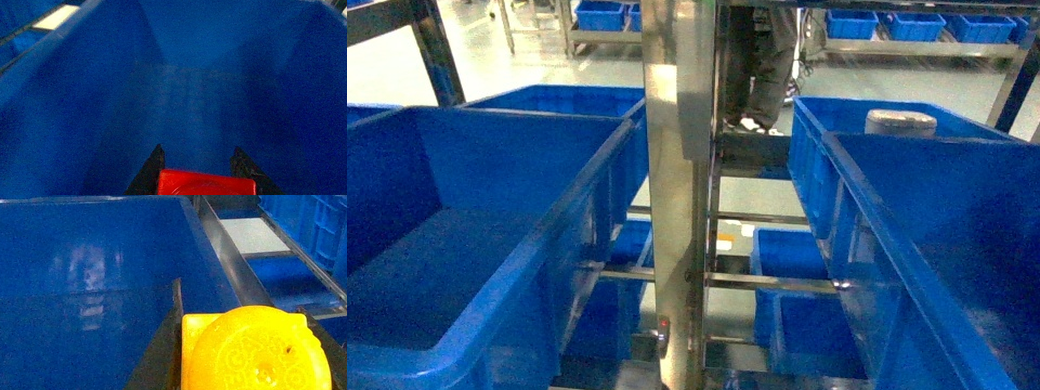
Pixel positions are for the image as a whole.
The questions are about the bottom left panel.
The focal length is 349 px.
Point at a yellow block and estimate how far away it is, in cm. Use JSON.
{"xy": [253, 379], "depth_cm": 6.4}
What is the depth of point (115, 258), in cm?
58.0
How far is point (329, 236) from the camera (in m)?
0.69
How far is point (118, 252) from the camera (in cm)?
57.7
